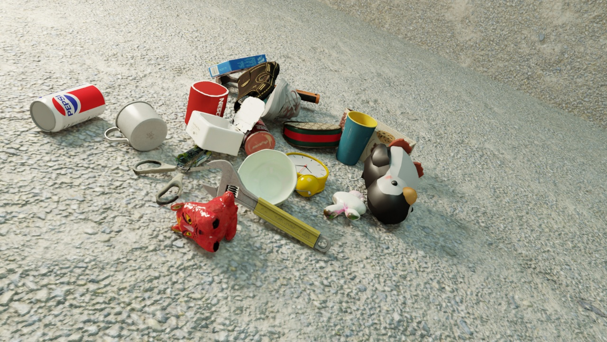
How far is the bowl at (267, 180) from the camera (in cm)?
85.7
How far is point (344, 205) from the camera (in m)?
0.90
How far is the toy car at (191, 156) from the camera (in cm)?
89.5
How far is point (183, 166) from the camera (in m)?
0.82
